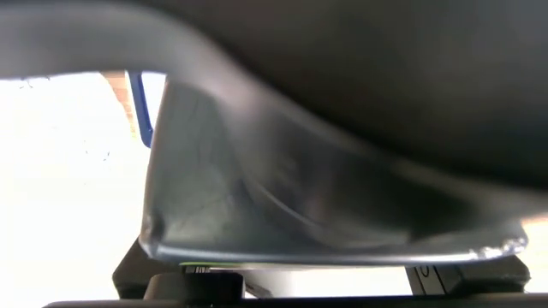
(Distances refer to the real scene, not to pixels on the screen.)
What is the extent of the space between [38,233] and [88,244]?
2.13 inches

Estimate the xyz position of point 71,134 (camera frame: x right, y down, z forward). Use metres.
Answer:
(-0.218, -0.018, 0.297)

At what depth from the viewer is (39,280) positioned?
0.285 metres

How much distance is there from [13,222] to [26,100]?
0.134 metres

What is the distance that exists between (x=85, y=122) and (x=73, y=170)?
52mm

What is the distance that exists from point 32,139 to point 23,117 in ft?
0.094

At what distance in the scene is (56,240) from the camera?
28.6 cm

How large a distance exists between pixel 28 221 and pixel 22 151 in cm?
7.7

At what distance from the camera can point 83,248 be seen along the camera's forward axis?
28.6cm

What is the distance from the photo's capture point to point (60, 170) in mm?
292

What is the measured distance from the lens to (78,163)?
0.950ft

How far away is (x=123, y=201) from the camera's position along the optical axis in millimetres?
293

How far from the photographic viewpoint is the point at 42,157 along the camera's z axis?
298mm

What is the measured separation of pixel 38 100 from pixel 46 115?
19mm

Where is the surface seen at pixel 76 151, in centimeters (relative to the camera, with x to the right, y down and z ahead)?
(-20.9, 0.1, 29.2)

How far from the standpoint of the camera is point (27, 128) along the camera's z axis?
306 millimetres

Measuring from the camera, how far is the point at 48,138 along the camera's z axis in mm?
302

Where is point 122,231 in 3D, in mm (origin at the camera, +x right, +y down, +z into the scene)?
(-158, 85, 290)
